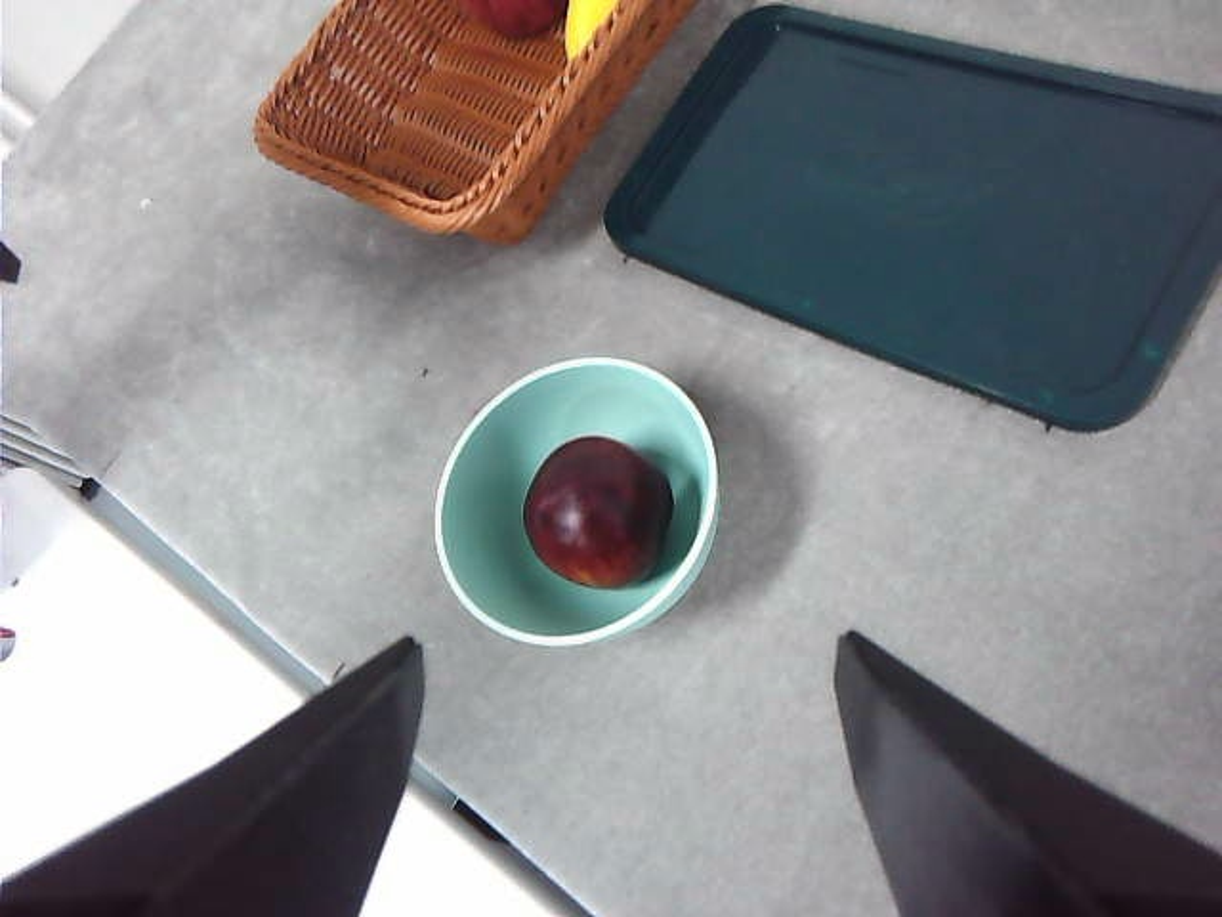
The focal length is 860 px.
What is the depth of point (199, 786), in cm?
8.3
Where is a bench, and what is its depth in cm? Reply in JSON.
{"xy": [917, 574], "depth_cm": 33.6}
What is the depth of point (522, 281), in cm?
46.1
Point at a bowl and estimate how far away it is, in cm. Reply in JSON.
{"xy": [480, 556], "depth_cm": 36.8}
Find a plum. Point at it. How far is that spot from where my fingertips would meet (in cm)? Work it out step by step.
Where the fingertips would meet: pixel (633, 662), depth ≈ 12.3 cm
Plum: pixel (598, 511), depth ≈ 33.1 cm
Forward = object depth - fingertip depth = 33.1 - 12.3 = 20.8 cm
Right of the fingertips ≈ -1.2 cm
Down from the fingertips ≈ -0.8 cm
Straight-line distance = sqrt(forward^2 + right^2 + down^2) = sqrt(20.8^2 + (-1.2)^2 + (-0.8)^2) = 20.8 cm
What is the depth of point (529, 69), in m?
0.507
